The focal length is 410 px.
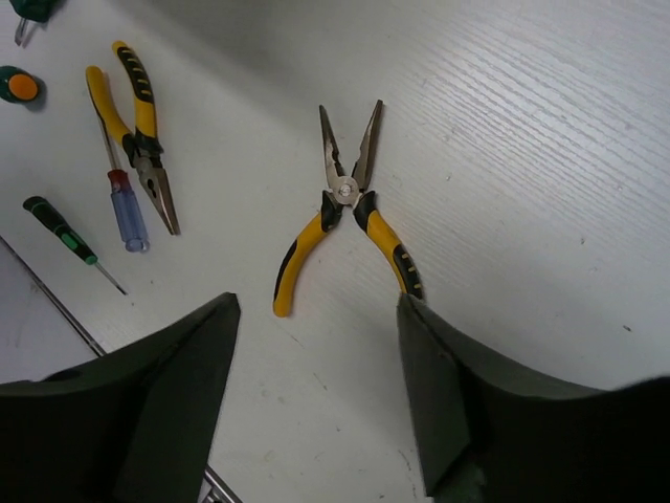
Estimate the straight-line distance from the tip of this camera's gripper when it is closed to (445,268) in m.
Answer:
0.13

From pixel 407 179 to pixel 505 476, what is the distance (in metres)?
0.21

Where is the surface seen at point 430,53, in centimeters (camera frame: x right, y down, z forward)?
(5.8, -12.3, 24.7)

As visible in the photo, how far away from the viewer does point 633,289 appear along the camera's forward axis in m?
0.22

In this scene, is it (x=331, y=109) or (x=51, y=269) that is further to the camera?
(x=51, y=269)

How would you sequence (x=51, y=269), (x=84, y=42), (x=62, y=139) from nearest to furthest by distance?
1. (x=84, y=42)
2. (x=62, y=139)
3. (x=51, y=269)

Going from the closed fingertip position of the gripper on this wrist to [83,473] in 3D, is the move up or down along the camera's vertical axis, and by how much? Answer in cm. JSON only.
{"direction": "down", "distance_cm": 1.7}

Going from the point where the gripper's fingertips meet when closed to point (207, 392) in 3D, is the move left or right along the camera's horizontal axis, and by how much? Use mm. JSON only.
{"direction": "left", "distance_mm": 30}

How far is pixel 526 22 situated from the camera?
224 mm

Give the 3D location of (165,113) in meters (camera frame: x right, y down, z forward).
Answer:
(-0.140, -0.119, 0.338)

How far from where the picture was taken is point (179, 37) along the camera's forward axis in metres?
0.32

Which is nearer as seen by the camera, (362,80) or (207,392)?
(207,392)

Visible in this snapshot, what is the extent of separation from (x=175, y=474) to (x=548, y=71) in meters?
0.25

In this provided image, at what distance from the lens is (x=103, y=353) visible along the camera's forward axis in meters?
0.41

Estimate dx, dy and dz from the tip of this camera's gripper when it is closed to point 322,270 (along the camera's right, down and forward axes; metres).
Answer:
(-0.002, -0.007, 0.143)

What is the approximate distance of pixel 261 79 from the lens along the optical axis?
0.974 feet

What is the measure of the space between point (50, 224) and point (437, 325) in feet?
1.38

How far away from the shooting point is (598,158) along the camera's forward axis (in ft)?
0.71

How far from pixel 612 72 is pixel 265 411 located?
12.54 inches

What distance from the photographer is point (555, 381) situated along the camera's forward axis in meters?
0.08

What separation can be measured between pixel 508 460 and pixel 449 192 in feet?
0.68

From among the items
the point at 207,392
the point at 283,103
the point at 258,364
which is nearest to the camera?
the point at 207,392

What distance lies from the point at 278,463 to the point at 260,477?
0.084 feet

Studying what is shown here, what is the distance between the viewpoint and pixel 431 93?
24.9 cm

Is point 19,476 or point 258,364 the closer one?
point 19,476

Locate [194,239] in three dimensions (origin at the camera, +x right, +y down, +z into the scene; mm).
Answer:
(-117, -15, 339)

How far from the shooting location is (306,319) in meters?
0.30
